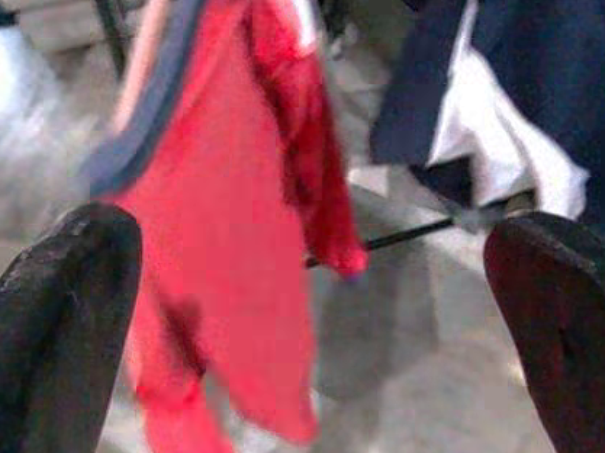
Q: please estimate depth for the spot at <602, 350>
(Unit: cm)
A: around 7.1 cm
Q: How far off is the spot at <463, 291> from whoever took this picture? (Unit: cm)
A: around 97.7 cm
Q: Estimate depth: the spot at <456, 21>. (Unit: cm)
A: around 36.1 cm
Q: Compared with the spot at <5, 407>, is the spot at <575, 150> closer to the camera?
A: no
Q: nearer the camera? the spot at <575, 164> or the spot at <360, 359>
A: the spot at <575, 164>
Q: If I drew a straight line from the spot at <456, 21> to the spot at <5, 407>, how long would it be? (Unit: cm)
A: around 36.0 cm
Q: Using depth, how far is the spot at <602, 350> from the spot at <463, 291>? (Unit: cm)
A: around 93.8 cm
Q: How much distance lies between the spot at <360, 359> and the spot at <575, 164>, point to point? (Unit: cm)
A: around 56.2 cm
